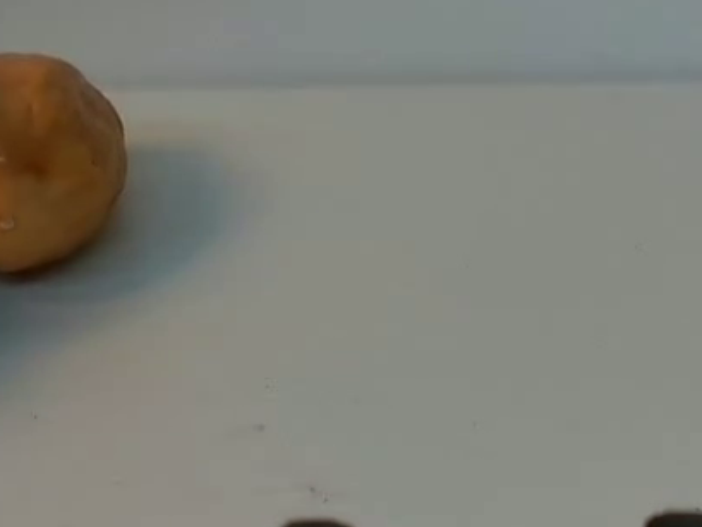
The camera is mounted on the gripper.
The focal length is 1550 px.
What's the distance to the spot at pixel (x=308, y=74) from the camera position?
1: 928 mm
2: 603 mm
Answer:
2
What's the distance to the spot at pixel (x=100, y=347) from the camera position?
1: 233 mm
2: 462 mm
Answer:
2
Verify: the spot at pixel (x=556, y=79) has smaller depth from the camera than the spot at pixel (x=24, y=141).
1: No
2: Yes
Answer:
1
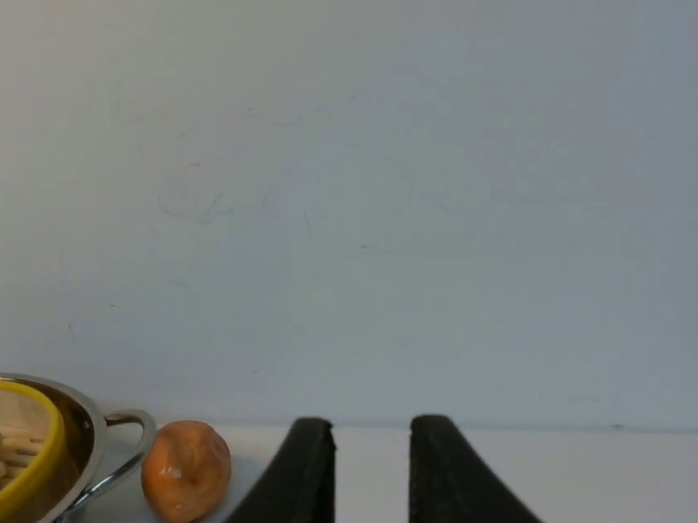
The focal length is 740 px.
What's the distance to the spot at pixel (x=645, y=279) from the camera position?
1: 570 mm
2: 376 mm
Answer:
1
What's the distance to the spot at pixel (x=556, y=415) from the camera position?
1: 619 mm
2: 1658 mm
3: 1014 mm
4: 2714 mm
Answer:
1
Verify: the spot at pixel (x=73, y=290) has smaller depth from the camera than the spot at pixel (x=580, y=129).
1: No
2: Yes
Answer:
1
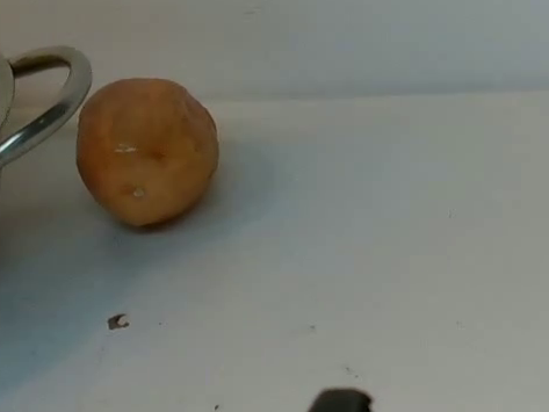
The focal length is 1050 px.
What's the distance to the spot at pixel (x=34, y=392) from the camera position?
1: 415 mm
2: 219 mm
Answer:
1
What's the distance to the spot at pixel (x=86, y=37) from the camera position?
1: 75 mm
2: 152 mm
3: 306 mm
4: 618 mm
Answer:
4
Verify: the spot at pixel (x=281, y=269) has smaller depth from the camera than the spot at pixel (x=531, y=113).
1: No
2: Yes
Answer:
2
